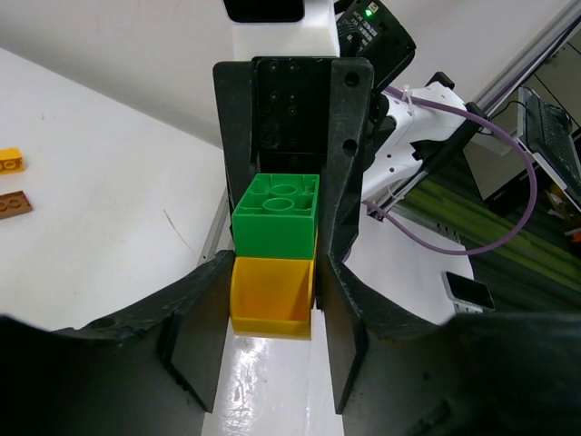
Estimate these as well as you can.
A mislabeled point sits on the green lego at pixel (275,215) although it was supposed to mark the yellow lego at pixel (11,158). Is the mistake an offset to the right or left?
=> right
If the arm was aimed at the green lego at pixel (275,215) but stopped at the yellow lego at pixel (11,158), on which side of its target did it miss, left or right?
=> left
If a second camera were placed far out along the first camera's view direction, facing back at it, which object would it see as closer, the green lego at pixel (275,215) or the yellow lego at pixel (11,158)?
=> the yellow lego
